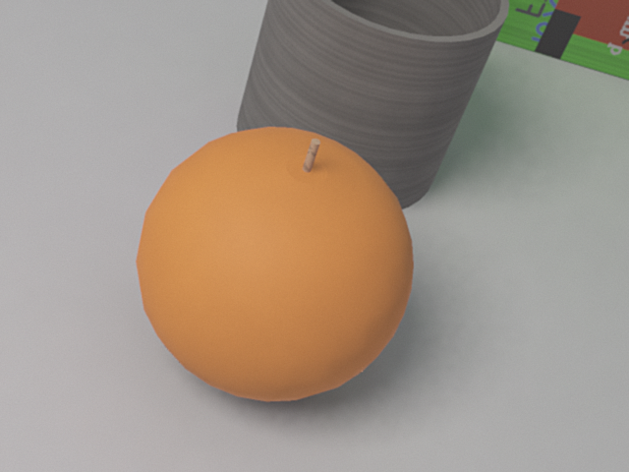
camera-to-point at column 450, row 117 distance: 382 millimeters
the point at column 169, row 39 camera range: 449 millimeters
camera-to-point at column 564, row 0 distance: 497 millimeters
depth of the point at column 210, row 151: 299 millimeters
